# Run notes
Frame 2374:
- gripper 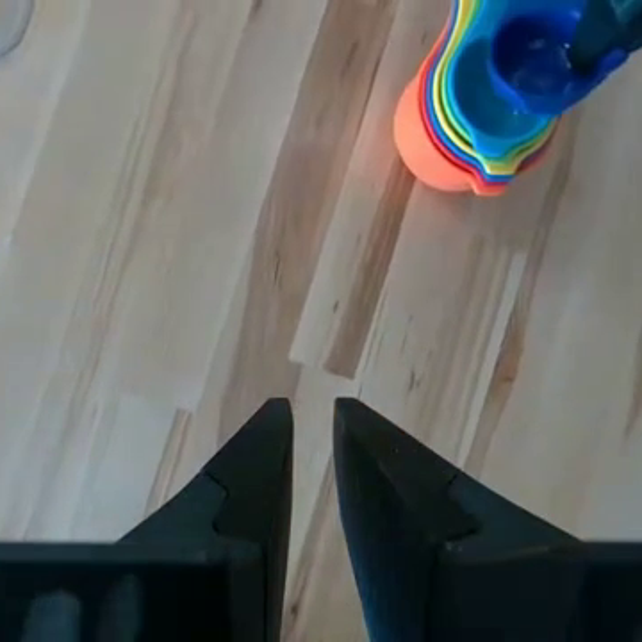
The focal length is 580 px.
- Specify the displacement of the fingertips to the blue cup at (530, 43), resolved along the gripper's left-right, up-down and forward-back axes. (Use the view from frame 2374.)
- Right: 124 mm; up: 91 mm; forward: 228 mm.
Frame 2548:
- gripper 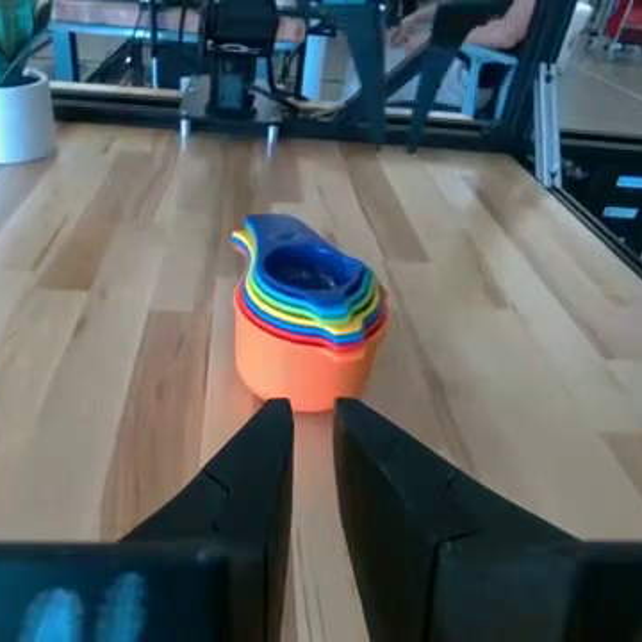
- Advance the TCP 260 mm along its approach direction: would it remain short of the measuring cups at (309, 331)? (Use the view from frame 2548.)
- No.
